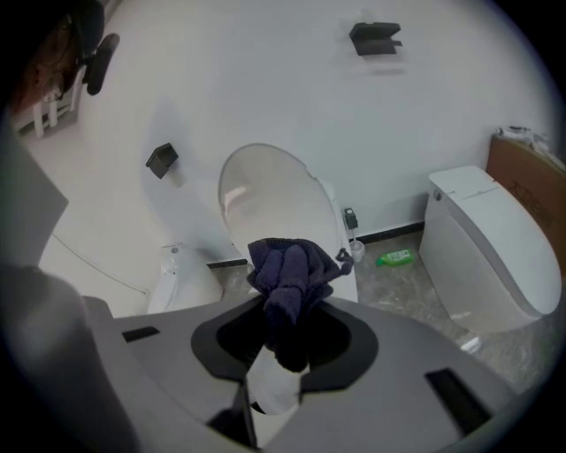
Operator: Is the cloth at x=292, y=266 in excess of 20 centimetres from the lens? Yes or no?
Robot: no
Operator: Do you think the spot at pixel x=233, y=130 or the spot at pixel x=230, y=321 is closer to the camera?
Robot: Closer: the spot at pixel x=230, y=321
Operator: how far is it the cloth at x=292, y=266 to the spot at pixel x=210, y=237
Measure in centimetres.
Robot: Looks like 114.4 centimetres.
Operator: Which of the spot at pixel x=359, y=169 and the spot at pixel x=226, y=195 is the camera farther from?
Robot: That would be the spot at pixel x=359, y=169.
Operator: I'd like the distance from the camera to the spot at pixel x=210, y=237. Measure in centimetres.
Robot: The depth is 104.2 centimetres.
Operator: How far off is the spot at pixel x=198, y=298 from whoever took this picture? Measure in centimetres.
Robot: It's 83.1 centimetres away.
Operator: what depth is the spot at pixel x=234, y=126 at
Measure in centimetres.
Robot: About 49.1 centimetres from the camera.
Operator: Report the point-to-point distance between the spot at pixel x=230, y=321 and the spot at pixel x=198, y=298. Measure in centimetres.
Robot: Looks like 110.8 centimetres.
